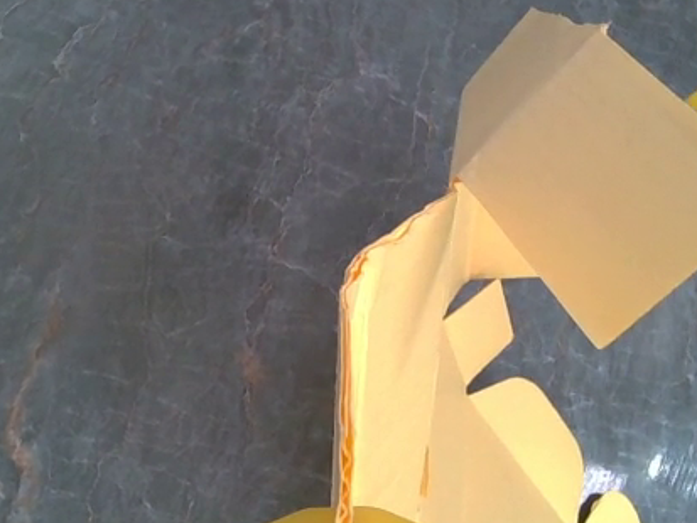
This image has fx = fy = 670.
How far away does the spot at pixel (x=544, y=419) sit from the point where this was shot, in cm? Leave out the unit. 35.5
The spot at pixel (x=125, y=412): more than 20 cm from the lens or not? yes
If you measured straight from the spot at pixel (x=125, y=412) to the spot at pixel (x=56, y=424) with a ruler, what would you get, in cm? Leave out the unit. 3.1
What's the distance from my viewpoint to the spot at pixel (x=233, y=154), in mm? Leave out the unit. 384
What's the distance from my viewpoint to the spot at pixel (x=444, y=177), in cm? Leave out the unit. 41.1
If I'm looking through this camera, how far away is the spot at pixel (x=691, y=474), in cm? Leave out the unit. 36.7
